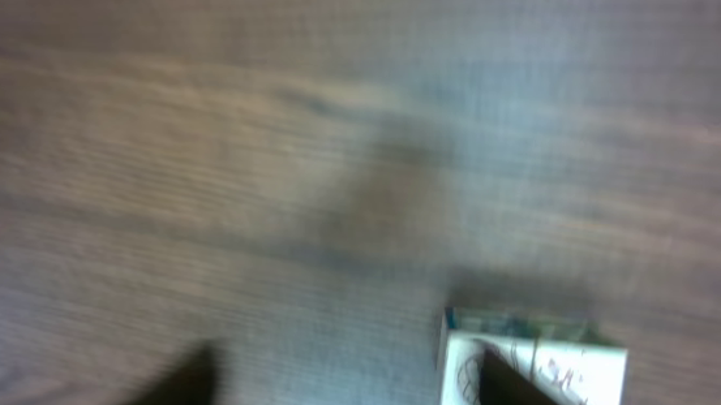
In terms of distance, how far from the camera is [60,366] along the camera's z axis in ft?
0.676

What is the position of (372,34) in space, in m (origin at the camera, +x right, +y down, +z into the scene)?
(0.005, -0.070, 0.177)

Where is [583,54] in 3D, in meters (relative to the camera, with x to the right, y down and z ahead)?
(0.087, -0.058, 0.167)

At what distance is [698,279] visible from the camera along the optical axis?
16.7 centimetres

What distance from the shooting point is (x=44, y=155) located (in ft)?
0.656

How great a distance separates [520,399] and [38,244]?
0.760 feet

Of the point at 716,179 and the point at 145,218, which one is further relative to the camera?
the point at 145,218

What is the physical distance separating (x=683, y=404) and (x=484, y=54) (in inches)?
6.32

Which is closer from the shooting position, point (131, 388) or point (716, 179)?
point (716, 179)

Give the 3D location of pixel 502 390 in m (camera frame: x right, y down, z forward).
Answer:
(0.023, 0.031, 0.070)

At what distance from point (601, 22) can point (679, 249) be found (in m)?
0.093

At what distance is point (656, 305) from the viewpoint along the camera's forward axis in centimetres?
17.0

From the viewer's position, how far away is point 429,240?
17.9 centimetres

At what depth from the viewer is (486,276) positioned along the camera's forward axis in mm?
177

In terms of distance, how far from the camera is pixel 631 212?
16.9cm

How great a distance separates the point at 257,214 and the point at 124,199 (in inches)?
2.63

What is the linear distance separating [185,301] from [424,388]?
0.380ft

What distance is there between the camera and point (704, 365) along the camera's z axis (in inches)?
6.63

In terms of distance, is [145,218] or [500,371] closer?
[500,371]

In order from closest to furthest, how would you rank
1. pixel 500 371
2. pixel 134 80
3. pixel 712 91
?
pixel 500 371
pixel 712 91
pixel 134 80

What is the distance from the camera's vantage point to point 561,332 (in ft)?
0.541

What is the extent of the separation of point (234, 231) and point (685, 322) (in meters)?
0.189

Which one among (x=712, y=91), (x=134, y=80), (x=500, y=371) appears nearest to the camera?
(x=500, y=371)
